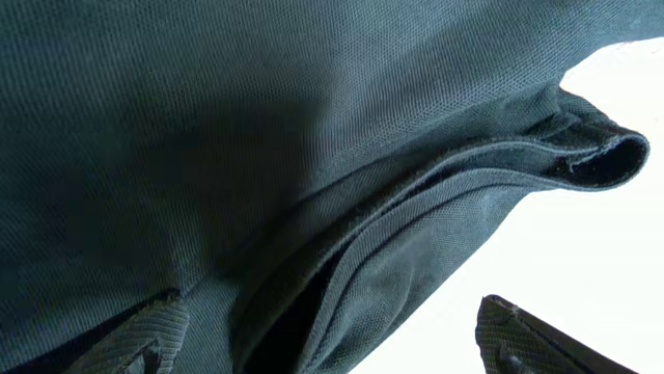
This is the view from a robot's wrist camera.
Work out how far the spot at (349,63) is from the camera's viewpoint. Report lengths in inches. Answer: Roughly 3.6in from the viewpoint.
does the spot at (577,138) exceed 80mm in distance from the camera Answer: Yes
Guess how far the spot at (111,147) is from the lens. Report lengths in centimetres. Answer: The depth is 8.1cm.
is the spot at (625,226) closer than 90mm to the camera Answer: No
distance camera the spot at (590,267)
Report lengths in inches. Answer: The camera is 6.4in from the spot at (590,267).
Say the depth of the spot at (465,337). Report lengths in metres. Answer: Roughly 0.153m.
